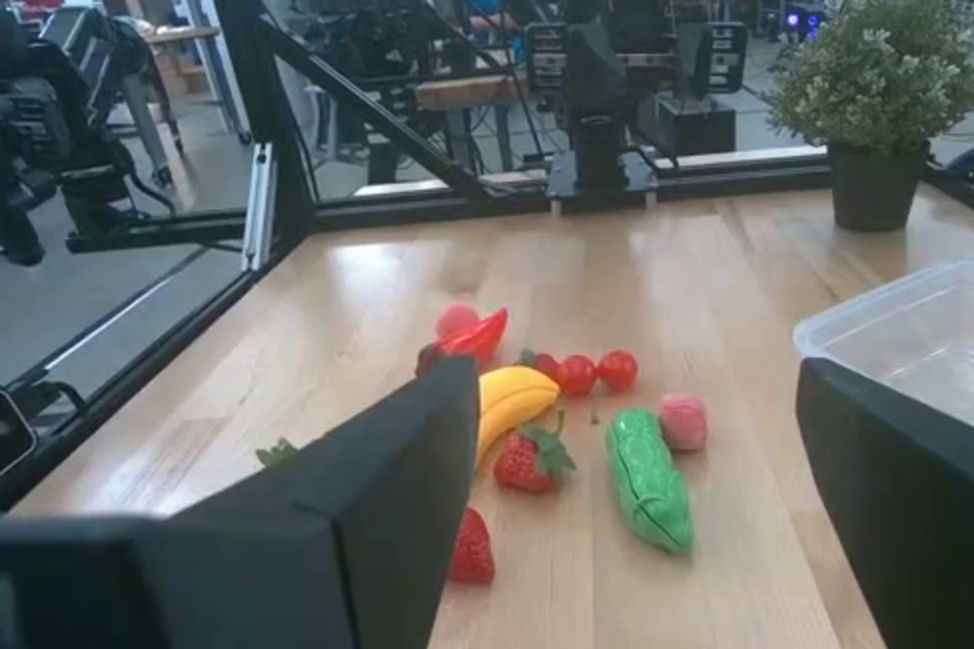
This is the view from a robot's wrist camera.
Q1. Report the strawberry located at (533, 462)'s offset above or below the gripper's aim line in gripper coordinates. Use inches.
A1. 5.6 down

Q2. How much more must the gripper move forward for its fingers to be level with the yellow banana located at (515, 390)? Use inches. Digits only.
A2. 9.5

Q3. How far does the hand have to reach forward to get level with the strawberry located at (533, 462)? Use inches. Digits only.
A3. 7.2

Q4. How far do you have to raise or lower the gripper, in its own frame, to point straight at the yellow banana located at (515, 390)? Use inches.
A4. 5.3 down

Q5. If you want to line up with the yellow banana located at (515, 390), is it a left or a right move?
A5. left

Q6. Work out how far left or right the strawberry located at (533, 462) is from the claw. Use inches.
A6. 1.4 to the left

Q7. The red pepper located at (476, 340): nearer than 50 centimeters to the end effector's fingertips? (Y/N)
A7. Y

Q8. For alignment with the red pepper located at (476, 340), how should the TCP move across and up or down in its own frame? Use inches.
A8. 3.3 to the left / 5.3 down

